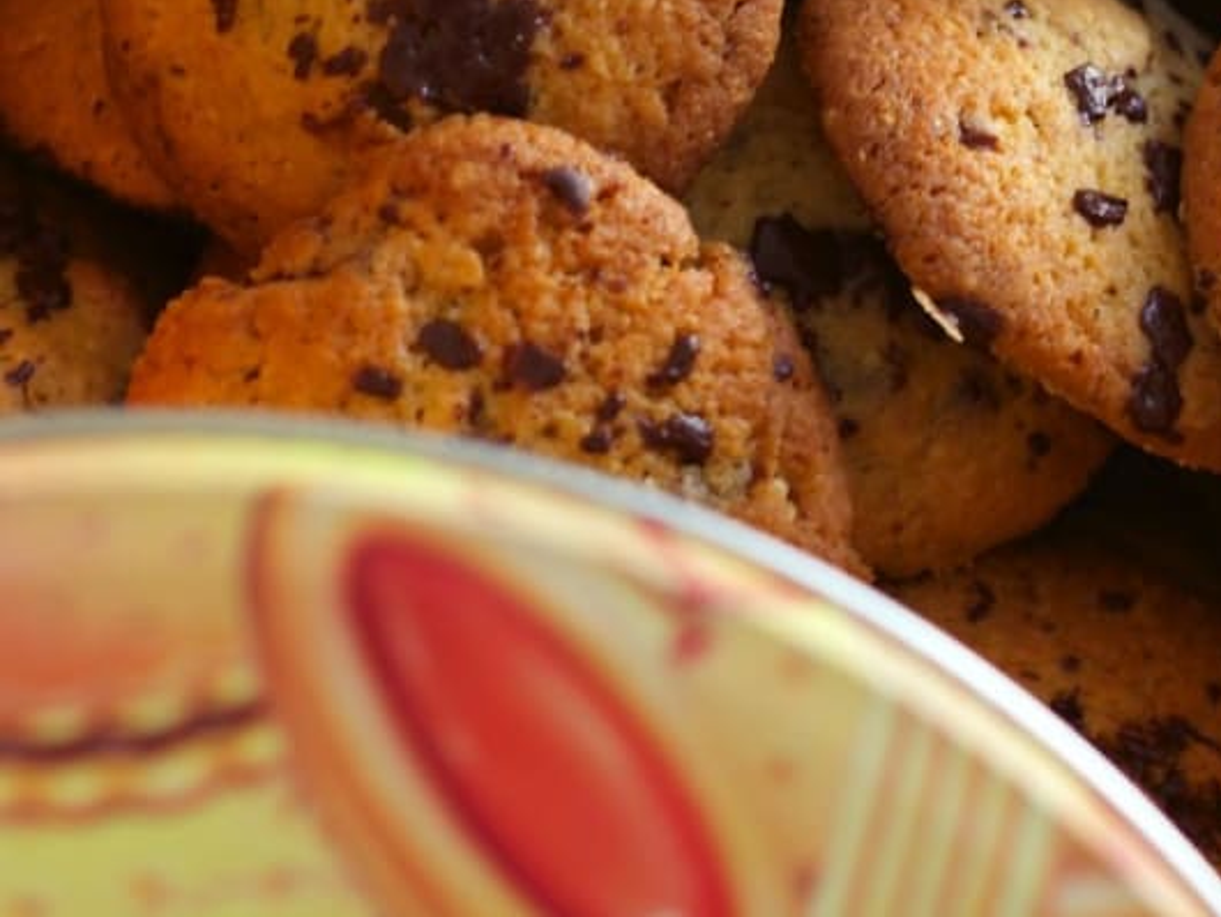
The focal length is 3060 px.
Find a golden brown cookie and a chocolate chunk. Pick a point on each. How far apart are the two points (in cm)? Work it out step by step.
Golden brown cookie: pixel (524, 326), depth: about 25.3 cm
Chocolate chunk: pixel (1162, 362), depth: about 27.3 cm
Difference in the image plane: about 5.5 cm
Depth difference = 27.3 - 25.3 = 2.0 cm
Distance = sqrt(difference in the image plane^2 + depth difference^2) = sqrt(5.5^2 + 2.0^2) = 5.9 cm
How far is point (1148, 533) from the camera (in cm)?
31.3
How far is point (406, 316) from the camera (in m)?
0.25
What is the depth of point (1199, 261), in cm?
27.7
